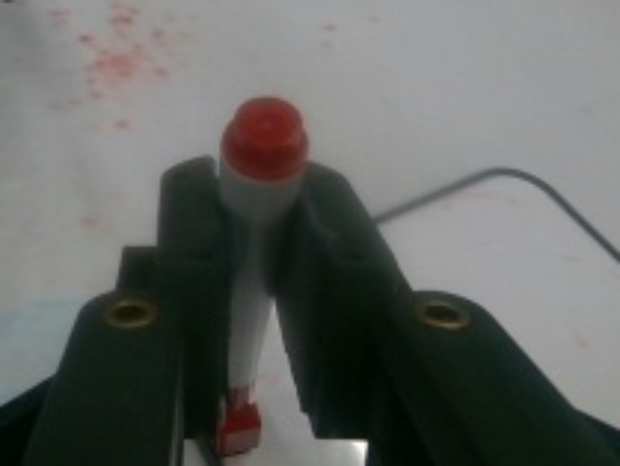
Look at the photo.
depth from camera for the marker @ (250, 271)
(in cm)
10.0
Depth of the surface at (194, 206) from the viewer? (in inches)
3.6
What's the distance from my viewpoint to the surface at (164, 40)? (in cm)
26.0
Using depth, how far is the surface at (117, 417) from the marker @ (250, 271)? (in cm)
4.4
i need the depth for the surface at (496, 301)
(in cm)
22.0
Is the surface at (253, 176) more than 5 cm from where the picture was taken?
Yes
